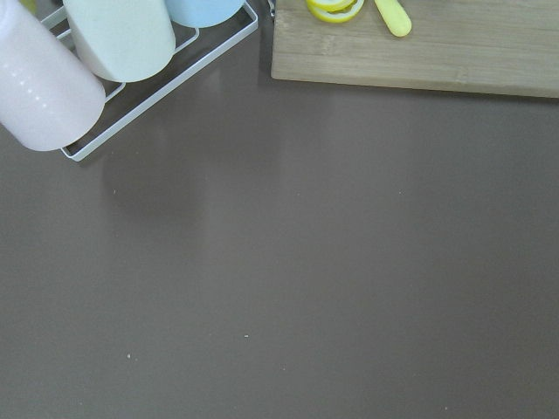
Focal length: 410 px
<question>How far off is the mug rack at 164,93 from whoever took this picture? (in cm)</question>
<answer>About 39.7 centimeters</answer>
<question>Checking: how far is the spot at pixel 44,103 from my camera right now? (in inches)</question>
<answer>About 10.7 inches</answer>
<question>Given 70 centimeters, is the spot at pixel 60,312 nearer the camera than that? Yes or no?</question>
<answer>Yes</answer>
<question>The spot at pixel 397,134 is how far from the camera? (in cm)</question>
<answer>About 40.2 centimeters</answer>
